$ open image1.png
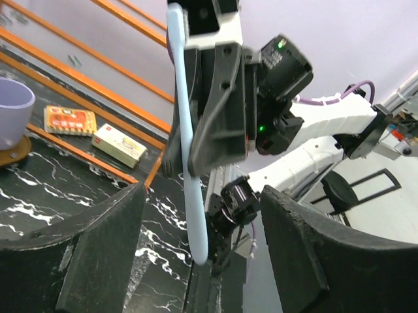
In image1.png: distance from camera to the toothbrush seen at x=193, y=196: 172 mm
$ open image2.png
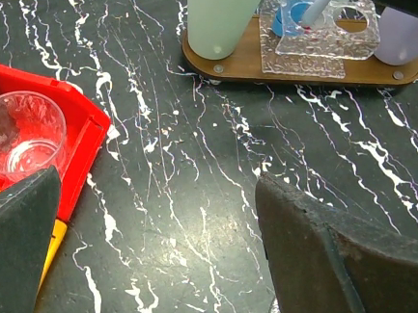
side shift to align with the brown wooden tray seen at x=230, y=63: right by 85 mm
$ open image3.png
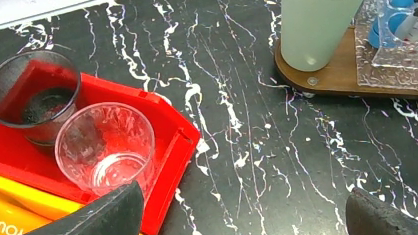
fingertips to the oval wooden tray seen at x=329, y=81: 334 mm
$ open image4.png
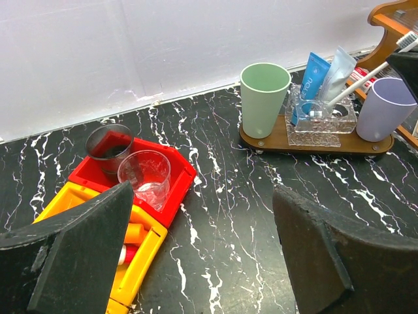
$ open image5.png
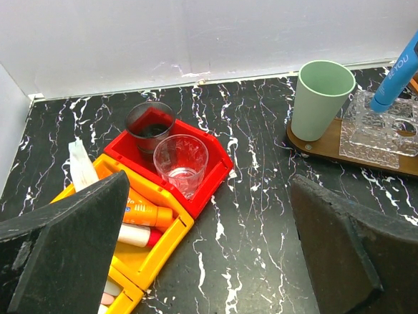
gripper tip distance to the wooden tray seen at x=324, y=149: 417 mm
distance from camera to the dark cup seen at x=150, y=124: 500 mm
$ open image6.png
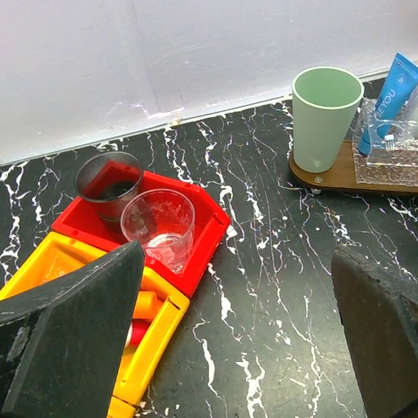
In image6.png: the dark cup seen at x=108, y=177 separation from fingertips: 354 mm
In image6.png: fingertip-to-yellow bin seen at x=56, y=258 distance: 327 mm
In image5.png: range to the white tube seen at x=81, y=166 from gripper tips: 319 mm
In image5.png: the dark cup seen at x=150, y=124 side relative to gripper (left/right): left
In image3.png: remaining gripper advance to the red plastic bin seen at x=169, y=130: 192 mm
